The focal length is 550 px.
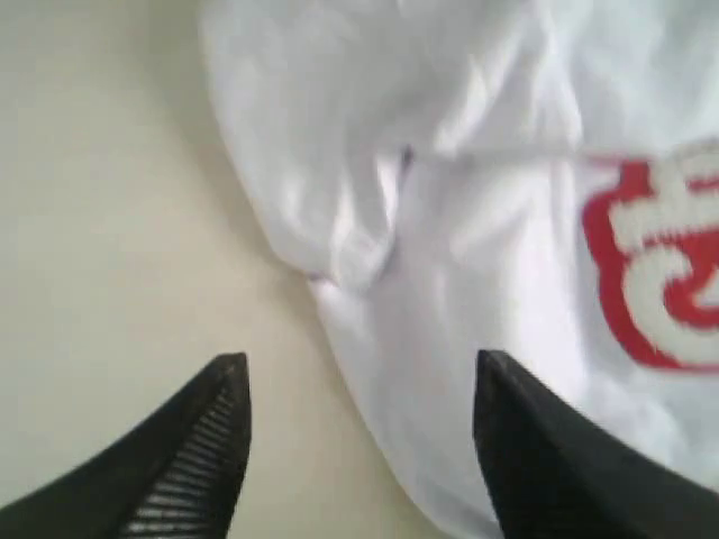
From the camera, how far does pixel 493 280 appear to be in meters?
0.281

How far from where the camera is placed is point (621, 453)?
7.8cm

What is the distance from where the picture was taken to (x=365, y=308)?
0.286 metres

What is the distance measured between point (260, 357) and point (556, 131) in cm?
19.1

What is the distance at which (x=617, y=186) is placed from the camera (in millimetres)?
274

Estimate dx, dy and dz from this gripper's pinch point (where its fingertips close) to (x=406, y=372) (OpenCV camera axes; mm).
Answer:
(23, 34, 166)

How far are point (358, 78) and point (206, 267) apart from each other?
128 millimetres

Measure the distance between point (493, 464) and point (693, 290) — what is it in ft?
0.707

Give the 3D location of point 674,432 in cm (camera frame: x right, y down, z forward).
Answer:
(15.6, 9.3, 27.5)

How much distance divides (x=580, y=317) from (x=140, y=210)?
0.770 feet

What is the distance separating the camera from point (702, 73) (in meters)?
0.269

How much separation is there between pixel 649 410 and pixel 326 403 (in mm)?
161

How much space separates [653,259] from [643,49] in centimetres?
10.2

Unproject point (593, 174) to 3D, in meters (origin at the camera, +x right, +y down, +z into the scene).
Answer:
(0.117, -0.035, 0.275)

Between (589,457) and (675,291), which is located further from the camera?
(675,291)

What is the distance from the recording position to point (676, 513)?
0.203ft

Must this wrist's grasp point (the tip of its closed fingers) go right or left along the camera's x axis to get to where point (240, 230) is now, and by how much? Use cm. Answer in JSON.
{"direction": "left", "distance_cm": 6.4}

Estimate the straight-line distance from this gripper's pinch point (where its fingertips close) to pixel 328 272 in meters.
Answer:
0.171

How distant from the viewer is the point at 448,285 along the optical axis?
11.14 inches

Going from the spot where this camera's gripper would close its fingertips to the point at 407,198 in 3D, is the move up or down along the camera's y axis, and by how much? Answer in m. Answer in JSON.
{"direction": "up", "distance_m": 0.056}

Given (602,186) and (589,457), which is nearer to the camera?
(589,457)

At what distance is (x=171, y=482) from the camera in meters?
0.074

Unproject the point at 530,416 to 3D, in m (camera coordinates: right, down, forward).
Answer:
(0.027, 0.027, 0.088)

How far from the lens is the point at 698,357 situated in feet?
0.893
